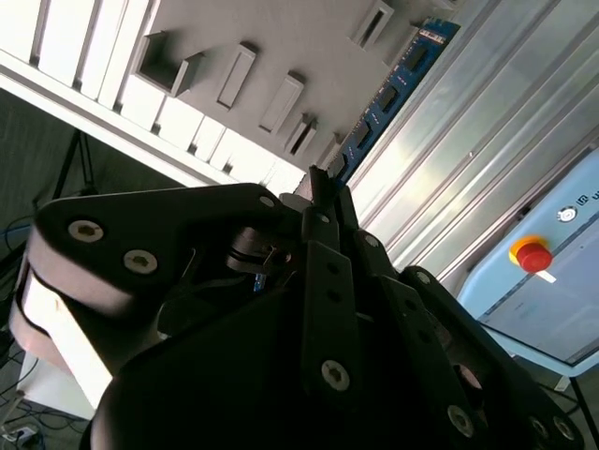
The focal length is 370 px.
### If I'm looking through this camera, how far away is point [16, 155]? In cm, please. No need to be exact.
126 cm.

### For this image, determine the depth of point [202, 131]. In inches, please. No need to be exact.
14 in.

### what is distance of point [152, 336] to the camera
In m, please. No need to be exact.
0.07 m.

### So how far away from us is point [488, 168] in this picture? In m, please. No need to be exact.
0.37 m.

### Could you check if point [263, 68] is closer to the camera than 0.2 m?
No.

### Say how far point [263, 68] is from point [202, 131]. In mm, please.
88 mm.

